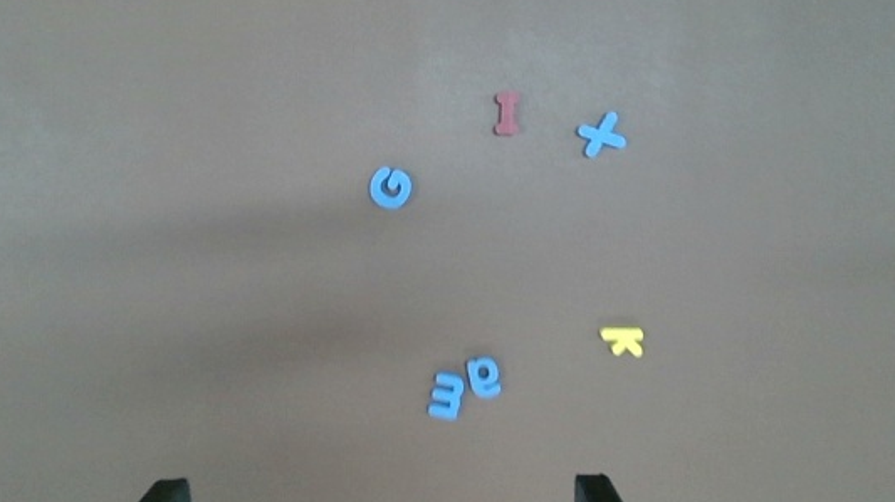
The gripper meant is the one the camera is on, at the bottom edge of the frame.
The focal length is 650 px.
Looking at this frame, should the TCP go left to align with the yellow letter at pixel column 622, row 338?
no

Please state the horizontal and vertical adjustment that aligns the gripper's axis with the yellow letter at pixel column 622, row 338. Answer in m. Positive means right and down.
[0.17, 0.05]

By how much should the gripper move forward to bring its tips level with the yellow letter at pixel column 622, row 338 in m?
0.36

